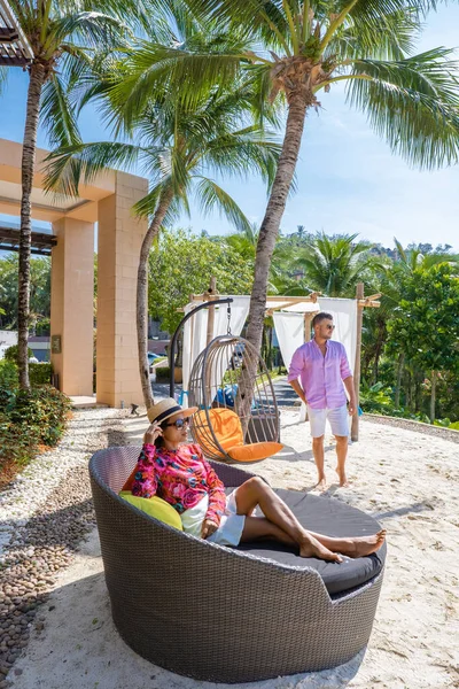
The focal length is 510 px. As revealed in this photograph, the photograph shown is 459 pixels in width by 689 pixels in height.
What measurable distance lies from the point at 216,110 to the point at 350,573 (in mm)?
9219

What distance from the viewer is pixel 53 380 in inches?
508

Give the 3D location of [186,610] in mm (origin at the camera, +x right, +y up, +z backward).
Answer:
(-181, -1116, -2123)

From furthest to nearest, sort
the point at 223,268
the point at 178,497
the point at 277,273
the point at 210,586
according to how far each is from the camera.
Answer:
the point at 277,273, the point at 223,268, the point at 178,497, the point at 210,586

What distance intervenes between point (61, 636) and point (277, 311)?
7181mm

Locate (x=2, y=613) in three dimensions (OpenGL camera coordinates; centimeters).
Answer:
(-120, -142, -267)

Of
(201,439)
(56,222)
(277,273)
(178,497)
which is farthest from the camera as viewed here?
(277,273)

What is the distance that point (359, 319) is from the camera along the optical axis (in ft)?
26.7

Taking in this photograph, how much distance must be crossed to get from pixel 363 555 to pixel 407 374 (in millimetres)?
17589

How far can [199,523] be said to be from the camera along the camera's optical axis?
8.61ft

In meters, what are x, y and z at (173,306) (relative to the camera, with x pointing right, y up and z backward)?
(-2.06, 1.43, -18.73)

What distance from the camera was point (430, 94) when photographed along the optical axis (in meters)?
6.13

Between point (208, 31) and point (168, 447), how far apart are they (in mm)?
6956

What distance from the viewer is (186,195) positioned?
9945 millimetres

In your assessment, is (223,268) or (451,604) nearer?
(451,604)

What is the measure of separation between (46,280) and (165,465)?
3276 centimetres

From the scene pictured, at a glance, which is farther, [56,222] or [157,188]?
[56,222]

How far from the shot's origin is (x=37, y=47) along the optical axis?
298 inches

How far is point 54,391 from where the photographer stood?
8445 mm

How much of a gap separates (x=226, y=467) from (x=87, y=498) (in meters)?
1.99

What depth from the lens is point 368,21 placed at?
6410mm

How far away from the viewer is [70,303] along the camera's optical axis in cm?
1262

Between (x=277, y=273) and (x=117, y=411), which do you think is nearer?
(x=117, y=411)
